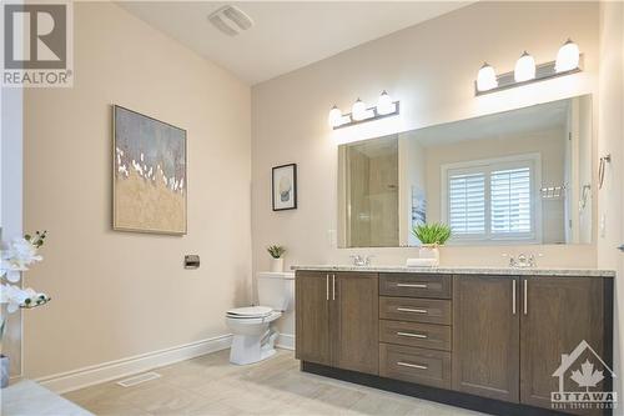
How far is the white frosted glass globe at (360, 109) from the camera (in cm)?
328.3
